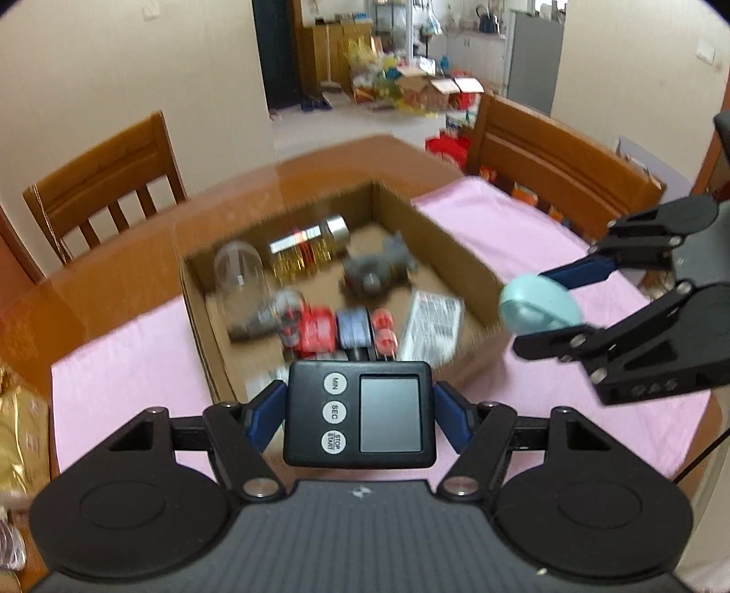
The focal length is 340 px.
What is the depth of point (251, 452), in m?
0.073
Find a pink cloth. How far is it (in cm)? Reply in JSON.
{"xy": [525, 228], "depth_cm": 44.2}
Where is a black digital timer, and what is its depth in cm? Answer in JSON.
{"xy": [359, 414], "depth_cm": 13.2}
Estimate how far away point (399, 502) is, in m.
0.056
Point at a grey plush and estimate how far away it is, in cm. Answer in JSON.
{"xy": [377, 269], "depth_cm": 32.3}
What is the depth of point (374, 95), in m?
3.047
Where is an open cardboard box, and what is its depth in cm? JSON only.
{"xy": [438, 237], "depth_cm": 33.8}
